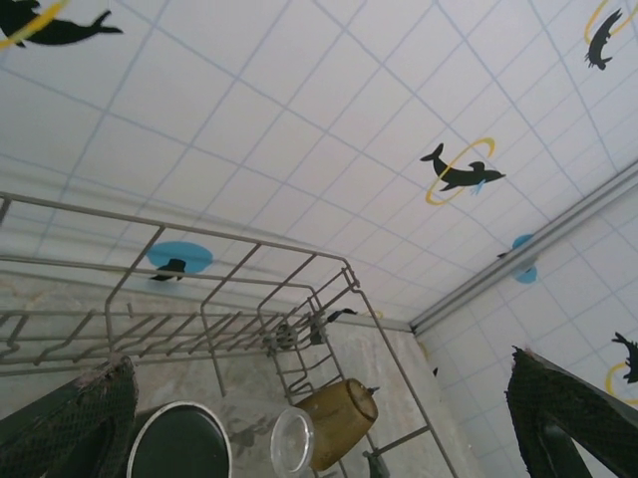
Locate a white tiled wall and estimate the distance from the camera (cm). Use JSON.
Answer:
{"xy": [300, 111], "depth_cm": 41.3}

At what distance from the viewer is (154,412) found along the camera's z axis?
24.1 cm

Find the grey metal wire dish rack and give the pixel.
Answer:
[250,300]

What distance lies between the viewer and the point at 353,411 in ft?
1.285

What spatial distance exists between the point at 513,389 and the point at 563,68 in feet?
1.772

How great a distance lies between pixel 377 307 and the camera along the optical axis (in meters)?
0.836

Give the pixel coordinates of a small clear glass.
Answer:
(291, 440)

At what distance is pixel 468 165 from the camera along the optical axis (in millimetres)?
575

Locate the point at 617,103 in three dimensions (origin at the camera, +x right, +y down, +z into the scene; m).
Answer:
(0.448, -0.206, 0.577)

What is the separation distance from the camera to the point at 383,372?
0.708 metres

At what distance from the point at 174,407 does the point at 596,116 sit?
680 millimetres

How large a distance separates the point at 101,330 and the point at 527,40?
0.569 metres

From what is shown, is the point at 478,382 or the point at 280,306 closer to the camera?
the point at 280,306

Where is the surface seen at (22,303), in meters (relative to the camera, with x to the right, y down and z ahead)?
(-0.286, 0.060, 0.374)

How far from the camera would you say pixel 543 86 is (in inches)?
19.76

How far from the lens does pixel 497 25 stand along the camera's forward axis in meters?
0.412

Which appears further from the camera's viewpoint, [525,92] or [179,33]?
[525,92]

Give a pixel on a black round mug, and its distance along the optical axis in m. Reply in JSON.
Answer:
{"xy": [180, 446], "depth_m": 0.250}

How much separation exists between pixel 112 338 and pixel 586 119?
2.311 ft

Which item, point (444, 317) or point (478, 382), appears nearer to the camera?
point (478, 382)

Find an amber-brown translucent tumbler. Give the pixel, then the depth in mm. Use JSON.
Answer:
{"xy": [344, 419], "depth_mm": 392}

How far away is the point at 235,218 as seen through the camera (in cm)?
50.0
